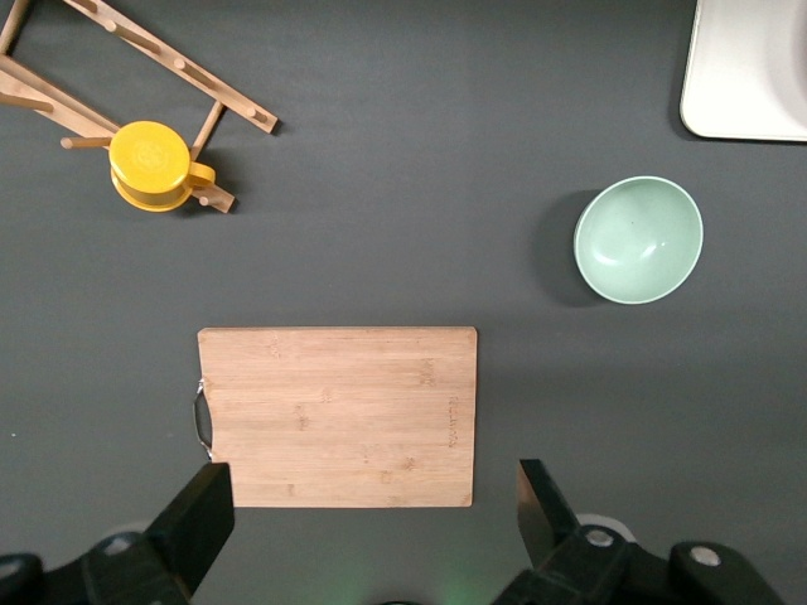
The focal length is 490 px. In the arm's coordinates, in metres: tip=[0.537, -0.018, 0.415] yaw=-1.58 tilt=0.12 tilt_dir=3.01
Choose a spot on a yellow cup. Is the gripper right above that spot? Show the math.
Yellow cup: at (155, 175)
Going straight down, the gripper lands at: (403, 287)
Offset right in the image ≈ -0.223 m
Offset up in the image ≈ 0.126 m
Image right, in the arm's axes = (cos(yaw), sin(yaw)) = (cos(-1.58), sin(-1.58)) = (-0.009, -1.000)
Image up, in the arm's axes = (-sin(yaw), cos(yaw)) = (1.000, -0.009)
Move = offset right × image right + offset up × image up = -0.223 × (-0.009, -1.000) + 0.126 × (1.000, -0.009) = (0.128, 0.222) m
New position = tip + move = (0.537, -0.018) + (0.128, 0.222) = (0.665, 0.204) m
Distance to move = √(0.128² + 0.222²) = 0.256 m
Lined up (within 0.02 m)? 0.256 ≥ 0.02, so no
